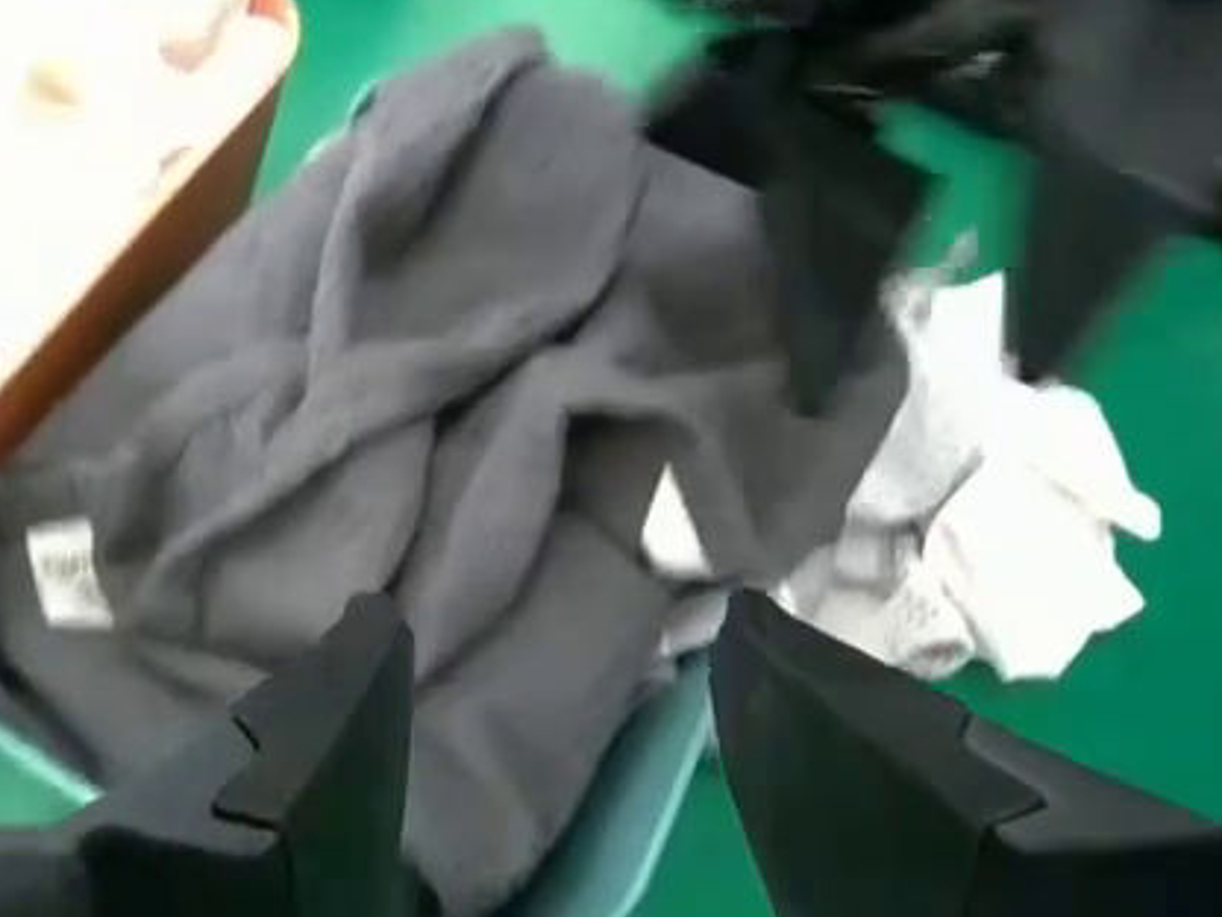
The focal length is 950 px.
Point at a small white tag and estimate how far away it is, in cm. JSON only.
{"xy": [71, 601], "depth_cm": 24.5}
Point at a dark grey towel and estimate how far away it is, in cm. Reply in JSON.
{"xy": [398, 404], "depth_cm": 23.2}
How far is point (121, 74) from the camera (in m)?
0.290
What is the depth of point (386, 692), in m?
0.085
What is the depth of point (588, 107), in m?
0.243
